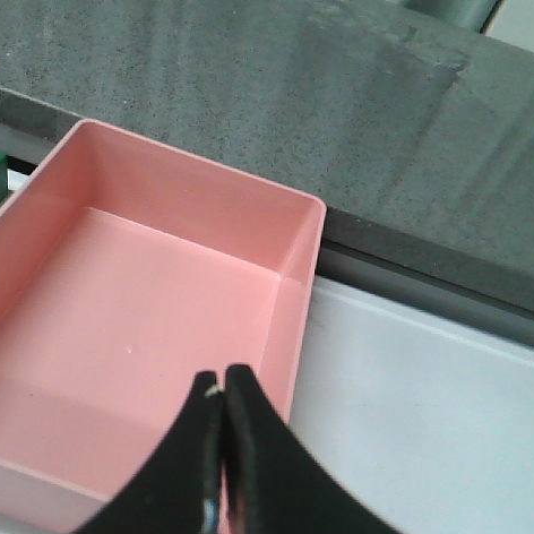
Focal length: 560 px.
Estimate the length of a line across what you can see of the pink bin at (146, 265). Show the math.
Actual span: about 31.9 cm
Opposite edges: (29, 522), (160, 143)
Apparent span = sqrt((160 - 29)^2 + (522 - 143)^2) = 401 px
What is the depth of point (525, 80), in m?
0.877
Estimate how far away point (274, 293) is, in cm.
55.3
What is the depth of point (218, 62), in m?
0.668
